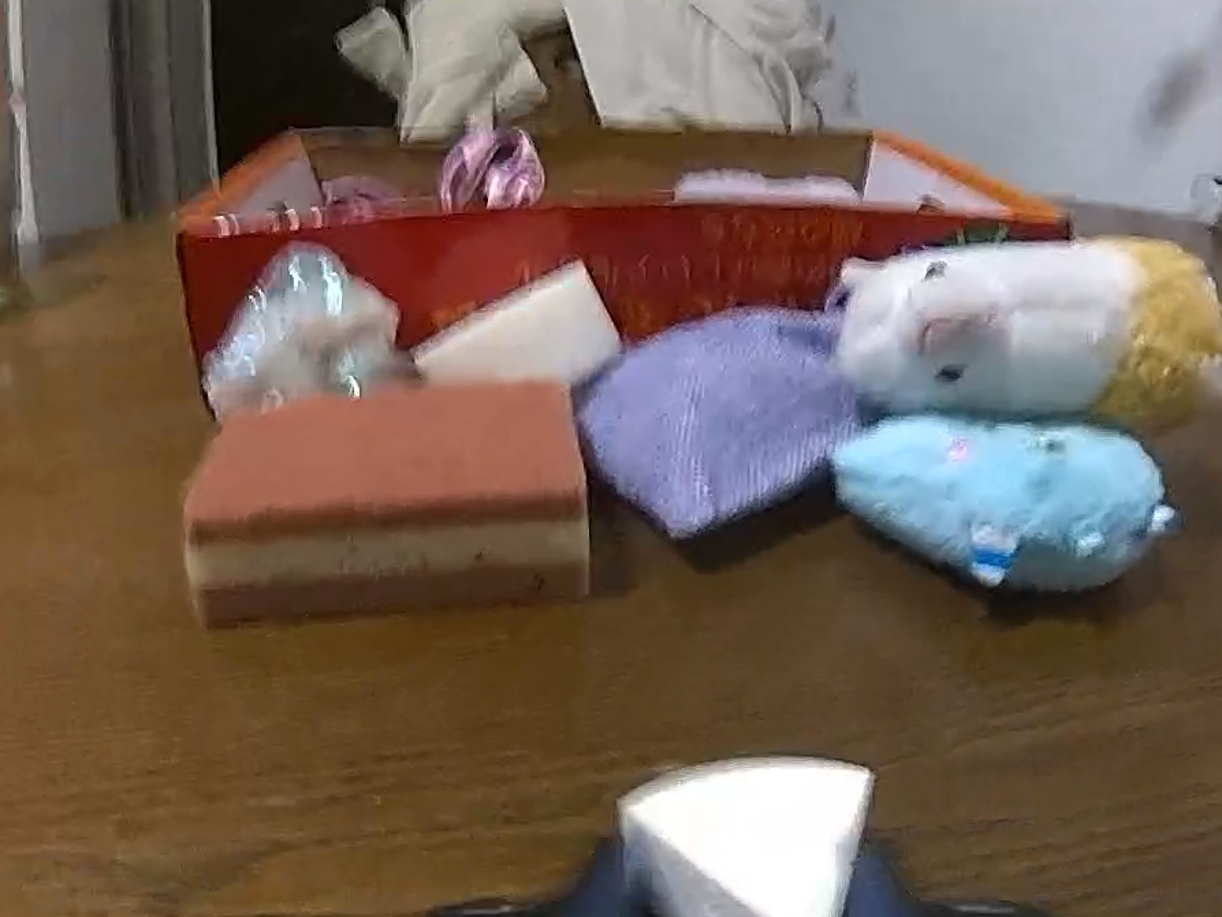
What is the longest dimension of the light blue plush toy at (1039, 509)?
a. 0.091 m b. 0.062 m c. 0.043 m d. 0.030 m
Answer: a.
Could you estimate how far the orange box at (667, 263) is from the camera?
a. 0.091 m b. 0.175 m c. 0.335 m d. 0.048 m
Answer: c.
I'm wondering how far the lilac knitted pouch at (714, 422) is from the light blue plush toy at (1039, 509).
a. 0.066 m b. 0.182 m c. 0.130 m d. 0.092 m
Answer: d.
